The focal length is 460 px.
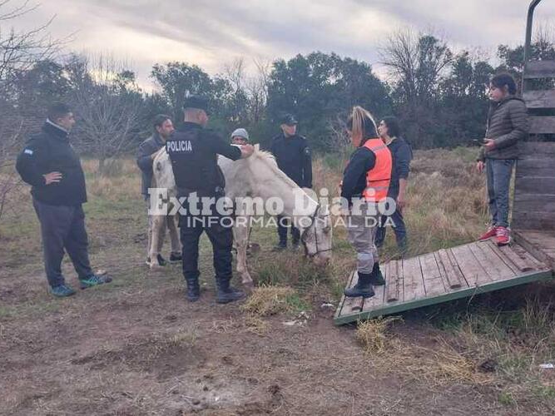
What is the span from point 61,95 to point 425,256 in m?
18.4

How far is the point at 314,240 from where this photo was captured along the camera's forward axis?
19.3 ft

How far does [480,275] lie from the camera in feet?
14.6

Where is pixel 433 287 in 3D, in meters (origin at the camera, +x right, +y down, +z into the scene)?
(1.55, 0.79, 4.57)

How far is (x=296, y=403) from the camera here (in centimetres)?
320

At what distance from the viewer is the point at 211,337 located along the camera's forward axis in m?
4.26

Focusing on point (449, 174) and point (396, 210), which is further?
point (449, 174)

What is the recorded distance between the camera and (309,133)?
27489 millimetres

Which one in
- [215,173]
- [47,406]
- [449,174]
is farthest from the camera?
[449,174]

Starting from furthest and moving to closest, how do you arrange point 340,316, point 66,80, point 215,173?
1. point 66,80
2. point 215,173
3. point 340,316

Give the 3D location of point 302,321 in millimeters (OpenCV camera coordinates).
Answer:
(250, 1139, 4628)

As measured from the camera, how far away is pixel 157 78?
3170 centimetres

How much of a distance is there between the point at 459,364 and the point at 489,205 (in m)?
2.41

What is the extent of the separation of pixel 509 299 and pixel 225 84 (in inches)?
1132

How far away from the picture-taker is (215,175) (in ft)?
17.2

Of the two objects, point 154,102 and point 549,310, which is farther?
point 154,102

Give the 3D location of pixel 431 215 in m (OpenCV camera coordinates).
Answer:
(2.83, 0.14, 8.51)

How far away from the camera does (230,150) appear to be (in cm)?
510

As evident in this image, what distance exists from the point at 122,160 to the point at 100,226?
1272cm

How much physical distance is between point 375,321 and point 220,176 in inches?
92.9

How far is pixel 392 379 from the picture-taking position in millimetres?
3515

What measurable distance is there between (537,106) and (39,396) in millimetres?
5517
